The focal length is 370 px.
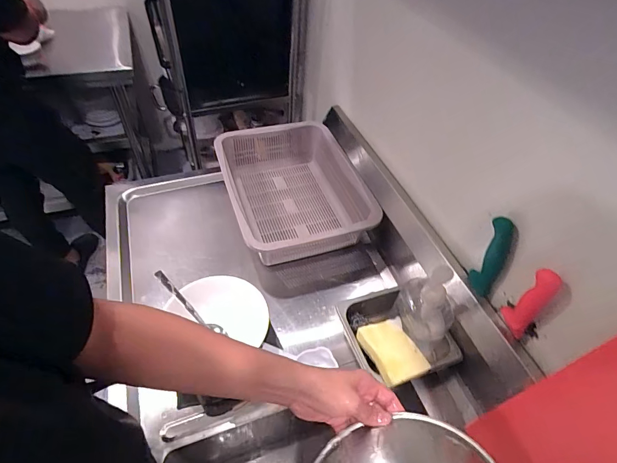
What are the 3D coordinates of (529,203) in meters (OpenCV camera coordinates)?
(0.294, -0.037, 0.496)

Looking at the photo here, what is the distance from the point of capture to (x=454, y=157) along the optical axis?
1.143 meters

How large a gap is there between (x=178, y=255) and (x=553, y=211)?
67.8 cm

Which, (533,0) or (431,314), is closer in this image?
(431,314)

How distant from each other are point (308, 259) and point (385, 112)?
0.578 m

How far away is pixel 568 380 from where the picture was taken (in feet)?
1.431

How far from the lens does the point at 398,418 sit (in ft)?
1.354

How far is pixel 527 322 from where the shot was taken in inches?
20.34

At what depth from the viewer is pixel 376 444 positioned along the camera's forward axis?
381 mm

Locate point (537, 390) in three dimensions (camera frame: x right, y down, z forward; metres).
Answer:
(0.289, 0.201, 0.470)

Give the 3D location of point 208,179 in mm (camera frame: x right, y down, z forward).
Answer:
(-246, -128, 921)

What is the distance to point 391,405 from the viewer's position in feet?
1.388

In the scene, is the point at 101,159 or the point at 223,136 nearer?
the point at 223,136

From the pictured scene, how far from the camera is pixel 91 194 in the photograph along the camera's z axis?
1456 millimetres

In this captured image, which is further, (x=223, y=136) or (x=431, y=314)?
(x=223, y=136)

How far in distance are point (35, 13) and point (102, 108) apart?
15.04 inches

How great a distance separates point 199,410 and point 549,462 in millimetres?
481

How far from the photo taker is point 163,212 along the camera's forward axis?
0.869m

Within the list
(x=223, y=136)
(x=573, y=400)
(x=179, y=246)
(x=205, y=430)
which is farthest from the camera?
(x=223, y=136)

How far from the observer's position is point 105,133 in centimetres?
158.8

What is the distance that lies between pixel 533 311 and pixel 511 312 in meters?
0.043

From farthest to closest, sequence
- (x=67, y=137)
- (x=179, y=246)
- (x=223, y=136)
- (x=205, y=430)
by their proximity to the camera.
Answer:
(x=67, y=137) → (x=223, y=136) → (x=179, y=246) → (x=205, y=430)

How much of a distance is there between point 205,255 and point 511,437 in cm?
61.0
